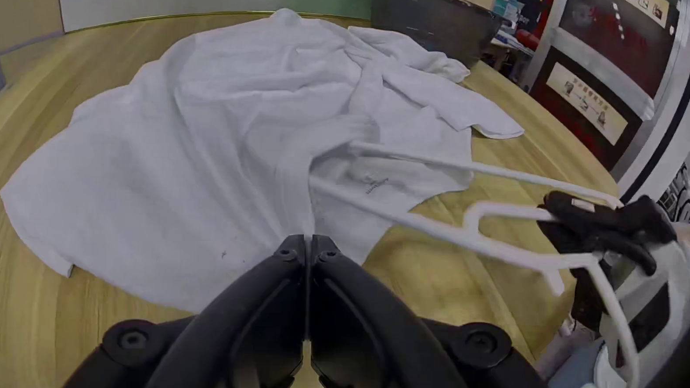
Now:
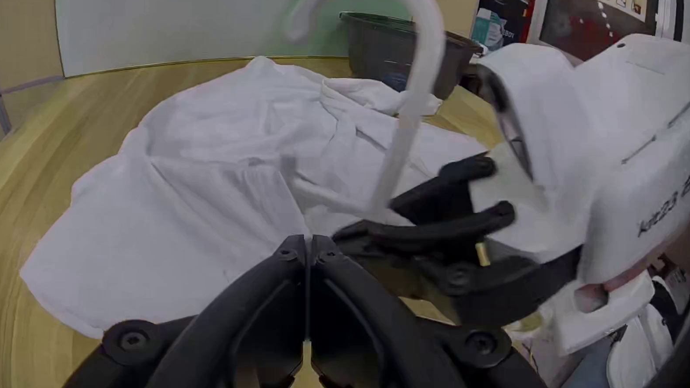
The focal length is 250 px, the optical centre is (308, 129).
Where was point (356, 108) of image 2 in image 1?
[383, 58]
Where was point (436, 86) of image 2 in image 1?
[461, 54]
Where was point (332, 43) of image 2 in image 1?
[353, 3]
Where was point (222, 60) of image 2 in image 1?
[234, 14]
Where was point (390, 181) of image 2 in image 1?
moved
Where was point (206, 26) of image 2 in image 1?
out of view
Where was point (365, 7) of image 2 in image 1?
out of view
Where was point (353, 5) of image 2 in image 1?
out of view
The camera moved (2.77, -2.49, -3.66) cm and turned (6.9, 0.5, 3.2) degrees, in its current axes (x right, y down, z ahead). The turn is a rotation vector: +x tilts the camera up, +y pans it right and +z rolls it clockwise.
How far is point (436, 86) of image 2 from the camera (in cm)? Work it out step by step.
Same point in image 1: (461, 54)
Lens distortion: too large to triangulate
Depth ~ 51.8 cm
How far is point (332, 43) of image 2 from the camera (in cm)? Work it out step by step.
Same point in image 1: (353, 3)
Lens distortion: too large to triangulate
Depth ~ 74.0 cm
